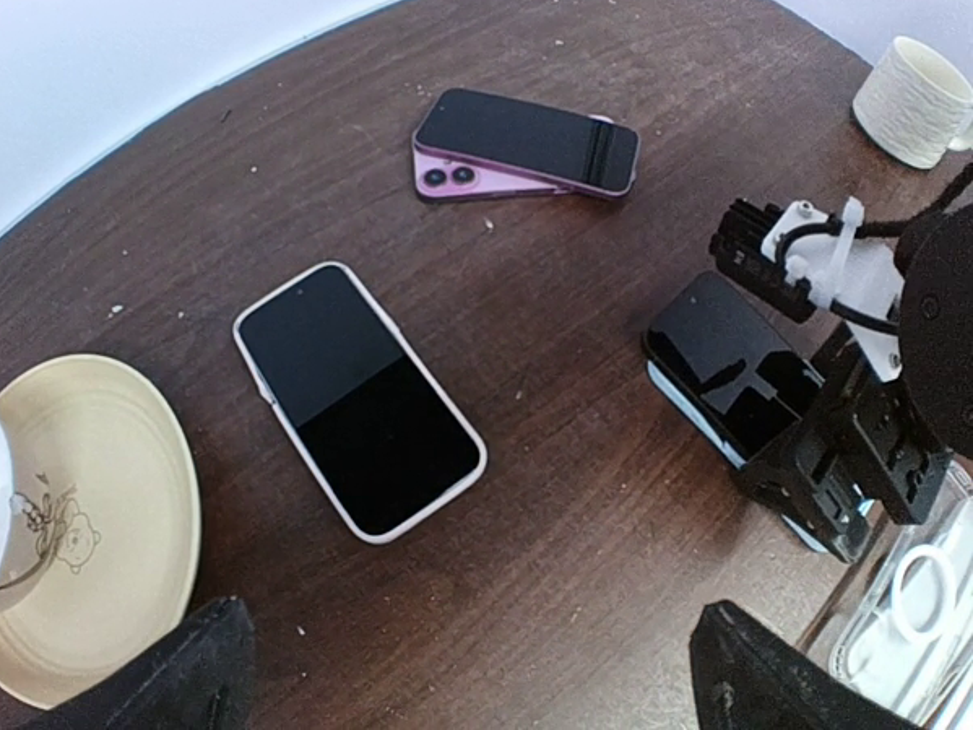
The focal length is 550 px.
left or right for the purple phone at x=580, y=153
From the hand's current position, the purple phone at x=580, y=153 is to the right.
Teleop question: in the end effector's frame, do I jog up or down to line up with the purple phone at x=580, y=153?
To aim directly at the purple phone at x=580, y=153, the end effector must shift, in its own frame, up.
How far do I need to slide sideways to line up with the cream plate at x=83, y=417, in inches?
In the left-right direction, the cream plate at x=83, y=417 is displaced from the claw by 9.1 in to the left.
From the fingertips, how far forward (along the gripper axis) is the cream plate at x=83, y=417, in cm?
Looking down the gripper's axis, the fingertips are behind the cream plate at x=83, y=417 by 16.6 cm.
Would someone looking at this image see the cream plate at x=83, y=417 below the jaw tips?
No.
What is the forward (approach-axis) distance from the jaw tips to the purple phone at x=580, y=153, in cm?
Moving straight along its axis, the tool tip reaches the level of the purple phone at x=580, y=153 after 30.1 cm.
